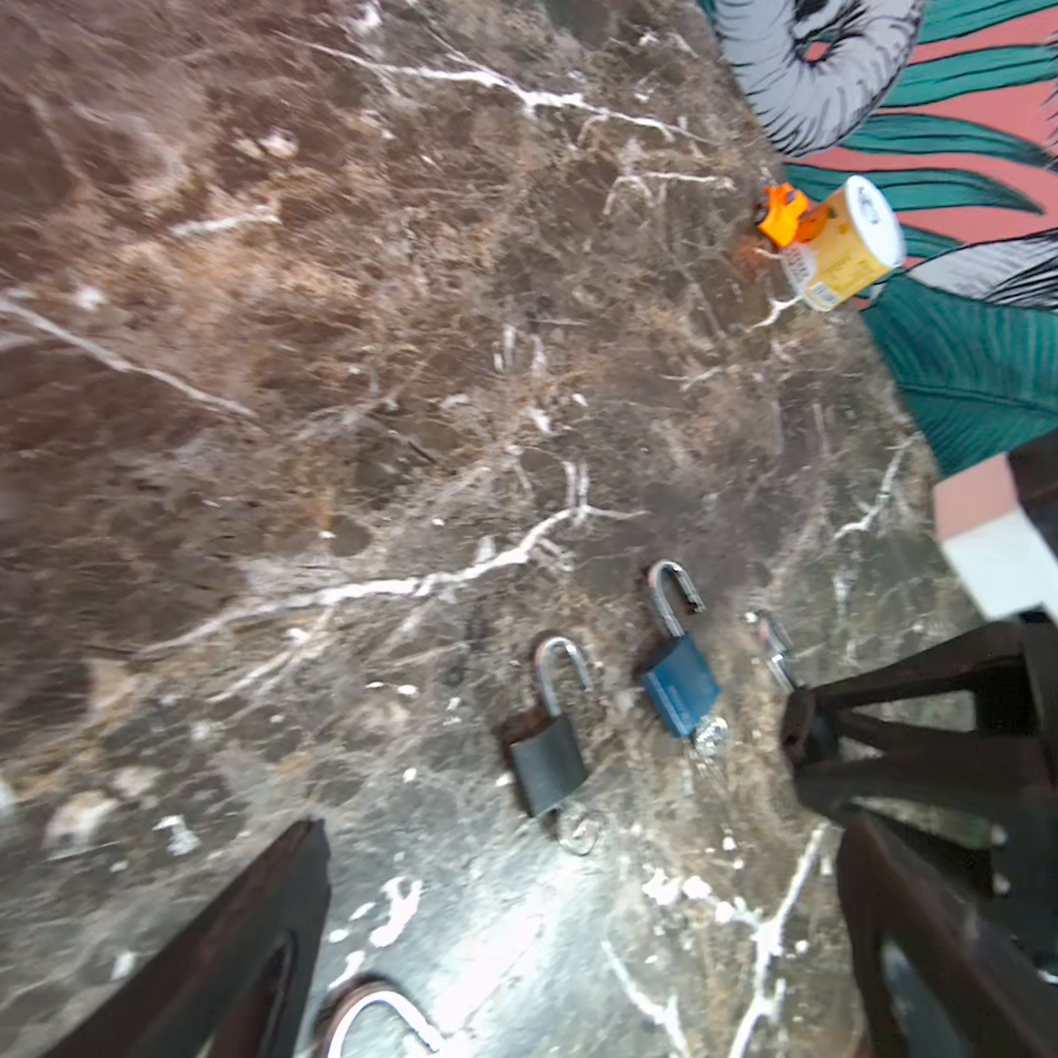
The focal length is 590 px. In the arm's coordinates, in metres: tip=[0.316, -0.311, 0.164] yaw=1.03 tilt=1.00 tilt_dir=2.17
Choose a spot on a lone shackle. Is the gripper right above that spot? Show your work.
Lone shackle: at (379, 1012)
Where the gripper would land: (337, 817)
Error right in the image ~ 0.022 m
Error up in the image ~ -0.057 m
Image right, in the arm's axes = (cos(yaw), sin(yaw)) = (cos(1.03), sin(1.03)) = (0.515, 0.857)
Image up, in the arm's axes = (-sin(yaw), cos(yaw)) = (-0.857, 0.515)
Move = error right * image right + error up * image up = 0.022 * (0.515, 0.857) + (-0.057) * (-0.857, 0.515) = (0.060, -0.011) m
New position = tip + move = (0.316, -0.311) + (0.060, -0.011) = (0.376, -0.322) m
Length of the move = sqrt(0.060**2 + (-0.011)**2) = 0.061 m
Lined up (within 0.02 m)? 0.061 >= 0.02, so no
